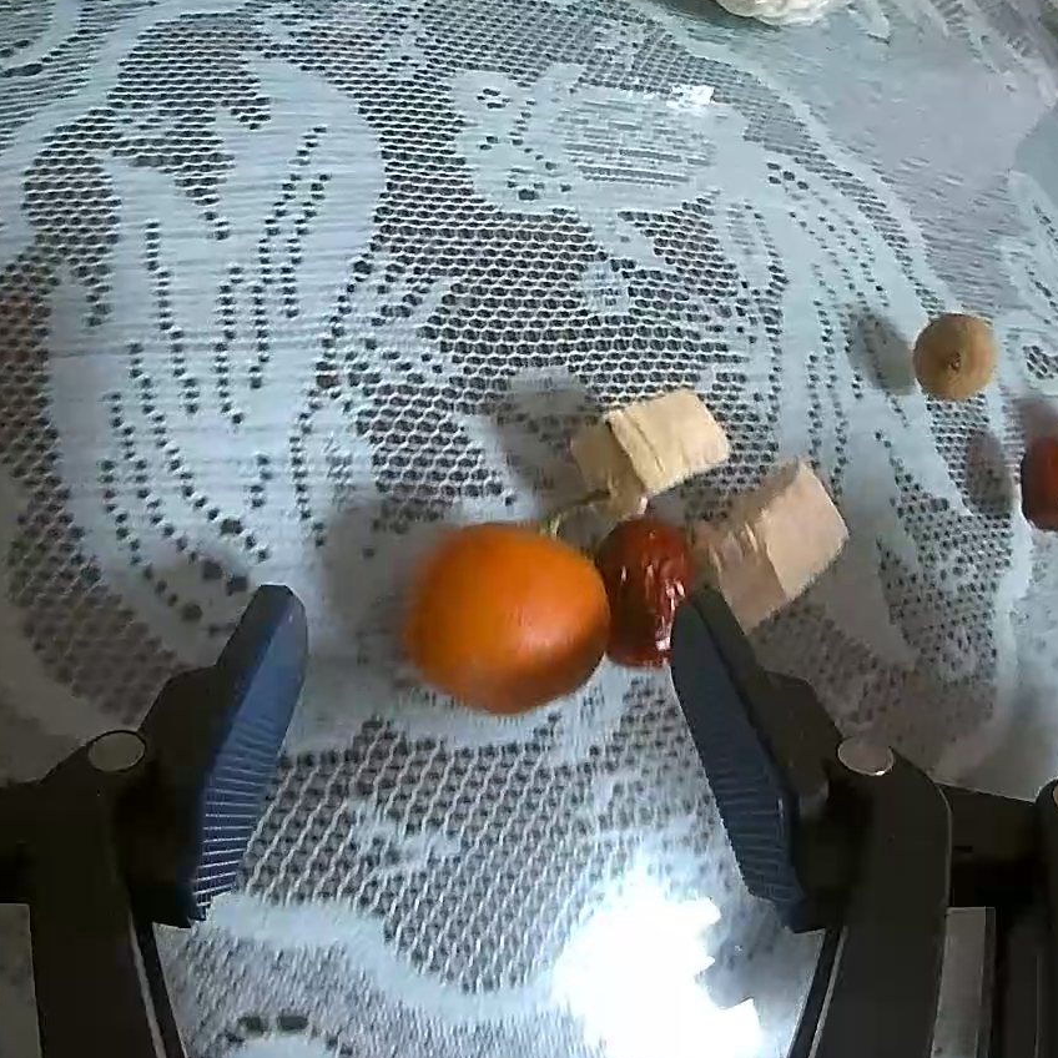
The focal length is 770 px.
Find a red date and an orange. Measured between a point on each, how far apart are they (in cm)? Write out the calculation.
Red date: pixel (645, 573), depth ≈ 13.5 cm
Orange: pixel (504, 616), depth ≈ 11.3 cm
Gap in the image plane ≈ 2.6 cm
Depth gap = 13.5 − 11.3 = 2.2 cm
Distance = √(gap in the image plane² + depth gap²) = √(2.6² + 2.2²) = 3.4 cm
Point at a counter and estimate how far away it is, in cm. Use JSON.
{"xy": [121, 258], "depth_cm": 15.5}
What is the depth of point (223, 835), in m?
0.07
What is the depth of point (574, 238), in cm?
18.6
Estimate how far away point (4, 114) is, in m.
0.16
